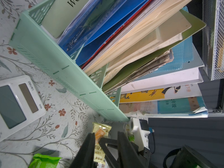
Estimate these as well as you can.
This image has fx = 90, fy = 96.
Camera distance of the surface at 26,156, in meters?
0.149 meters

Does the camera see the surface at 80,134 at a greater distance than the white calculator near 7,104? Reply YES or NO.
YES

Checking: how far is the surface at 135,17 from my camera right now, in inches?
5.5 inches

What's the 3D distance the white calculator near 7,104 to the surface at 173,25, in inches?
11.5 inches

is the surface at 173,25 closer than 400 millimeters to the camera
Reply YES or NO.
YES

